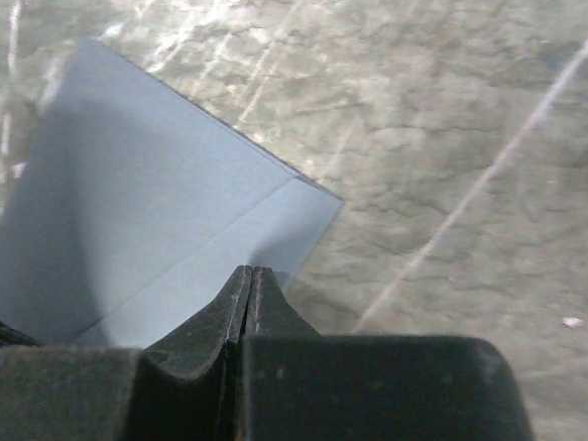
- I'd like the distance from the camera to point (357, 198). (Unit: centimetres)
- 14.6 cm.
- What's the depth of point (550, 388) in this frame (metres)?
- 0.144 m.
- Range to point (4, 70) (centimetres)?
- 16.2 cm.
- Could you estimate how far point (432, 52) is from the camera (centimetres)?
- 13.5 cm.
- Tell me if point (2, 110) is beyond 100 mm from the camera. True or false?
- True.
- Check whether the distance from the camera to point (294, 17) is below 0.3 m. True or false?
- True.
